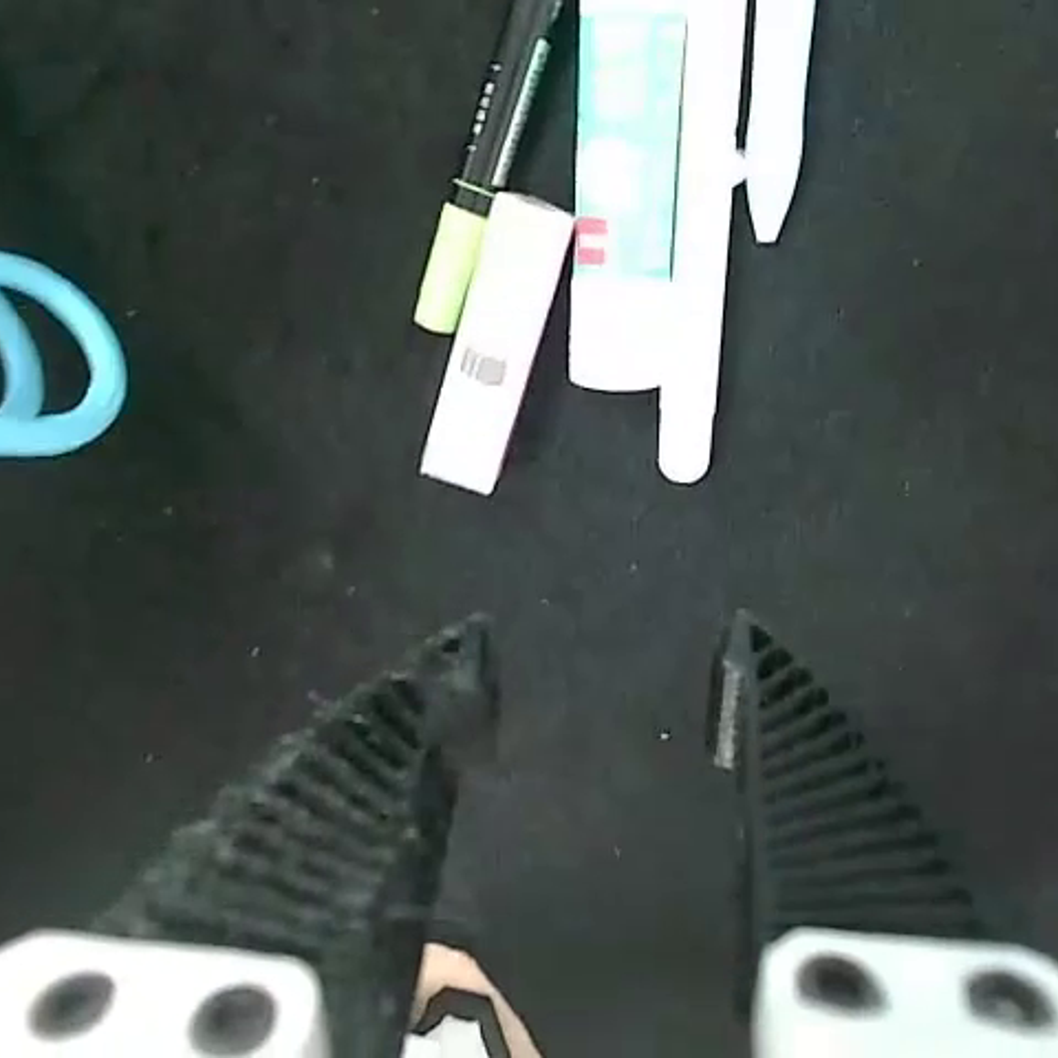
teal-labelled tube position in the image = [629, 177]
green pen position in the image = [483, 186]
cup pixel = Not in view
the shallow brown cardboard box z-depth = Not in view
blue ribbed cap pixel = Not in the image
